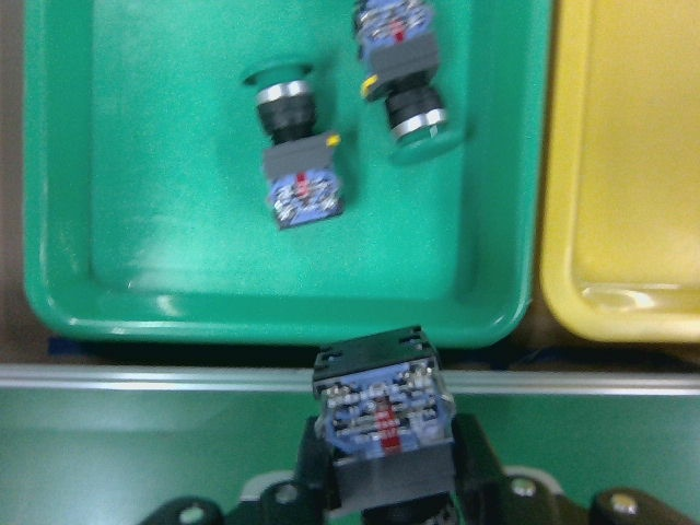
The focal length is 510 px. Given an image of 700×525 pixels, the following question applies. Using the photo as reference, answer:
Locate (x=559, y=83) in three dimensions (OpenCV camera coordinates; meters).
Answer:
(0.115, -0.099, 0.282)

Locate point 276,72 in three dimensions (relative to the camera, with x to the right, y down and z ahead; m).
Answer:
(-0.042, -0.104, 0.279)

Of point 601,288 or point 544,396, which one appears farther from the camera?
point 601,288

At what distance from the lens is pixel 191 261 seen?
291 millimetres

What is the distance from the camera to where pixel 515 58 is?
0.897ft

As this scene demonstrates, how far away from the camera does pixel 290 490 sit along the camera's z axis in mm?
112

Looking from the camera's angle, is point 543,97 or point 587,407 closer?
point 587,407

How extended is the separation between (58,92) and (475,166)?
231mm

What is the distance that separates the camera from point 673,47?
288 millimetres

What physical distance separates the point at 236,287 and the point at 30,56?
0.160 metres

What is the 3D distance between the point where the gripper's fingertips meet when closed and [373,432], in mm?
29

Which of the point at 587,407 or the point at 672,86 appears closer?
the point at 587,407

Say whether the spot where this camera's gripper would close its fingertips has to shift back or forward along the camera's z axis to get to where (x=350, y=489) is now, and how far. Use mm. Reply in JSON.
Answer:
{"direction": "back", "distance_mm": 27}

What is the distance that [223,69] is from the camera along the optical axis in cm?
28.5

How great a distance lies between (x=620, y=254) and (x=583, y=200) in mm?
38

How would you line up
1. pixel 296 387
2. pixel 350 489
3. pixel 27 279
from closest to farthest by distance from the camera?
1. pixel 350 489
2. pixel 296 387
3. pixel 27 279

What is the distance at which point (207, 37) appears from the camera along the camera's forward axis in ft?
0.933

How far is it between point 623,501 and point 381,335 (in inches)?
3.28

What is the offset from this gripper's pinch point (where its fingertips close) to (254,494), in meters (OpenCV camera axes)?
(-0.035, -0.002, -0.038)

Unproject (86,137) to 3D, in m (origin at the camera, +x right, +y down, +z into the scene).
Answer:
(-0.148, -0.070, 0.283)

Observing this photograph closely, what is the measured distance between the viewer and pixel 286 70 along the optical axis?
0.915 feet

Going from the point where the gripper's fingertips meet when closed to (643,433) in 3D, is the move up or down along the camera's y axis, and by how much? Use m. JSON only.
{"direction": "down", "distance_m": 0.028}

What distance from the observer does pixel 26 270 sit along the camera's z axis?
27.0 centimetres

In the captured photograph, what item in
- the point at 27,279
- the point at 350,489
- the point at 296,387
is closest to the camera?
the point at 350,489

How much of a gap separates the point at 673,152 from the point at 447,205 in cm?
13.4

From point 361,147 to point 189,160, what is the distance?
0.097 metres

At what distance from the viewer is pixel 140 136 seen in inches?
11.19
